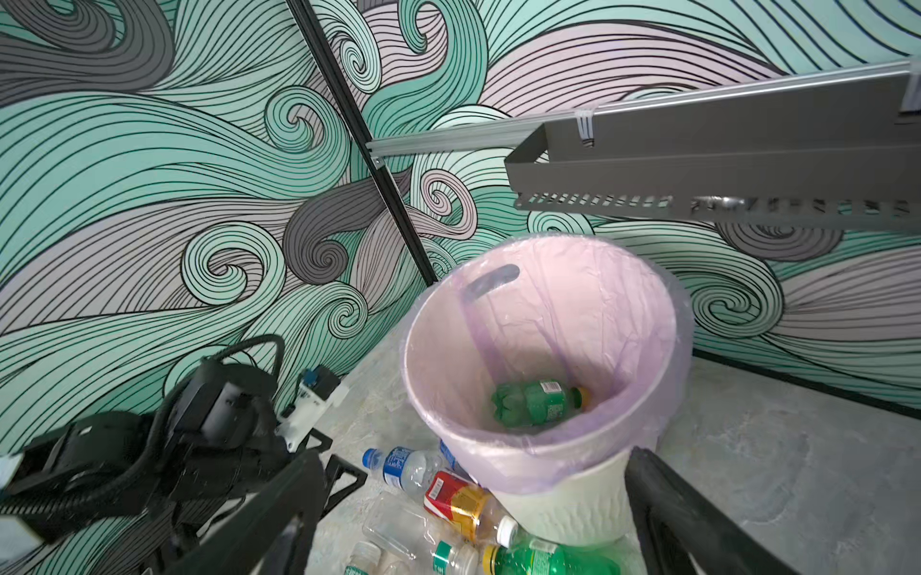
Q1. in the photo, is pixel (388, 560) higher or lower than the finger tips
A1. Lower

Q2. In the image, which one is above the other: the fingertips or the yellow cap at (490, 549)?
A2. The fingertips

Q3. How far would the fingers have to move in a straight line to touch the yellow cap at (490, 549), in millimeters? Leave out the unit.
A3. 423

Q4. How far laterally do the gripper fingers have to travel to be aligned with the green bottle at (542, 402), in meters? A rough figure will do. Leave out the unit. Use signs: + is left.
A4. -0.11

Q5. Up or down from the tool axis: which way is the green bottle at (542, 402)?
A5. down

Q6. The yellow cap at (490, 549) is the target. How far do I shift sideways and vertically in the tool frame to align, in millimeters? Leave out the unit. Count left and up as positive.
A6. -25, -389

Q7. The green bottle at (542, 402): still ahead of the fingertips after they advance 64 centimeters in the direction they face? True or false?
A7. False

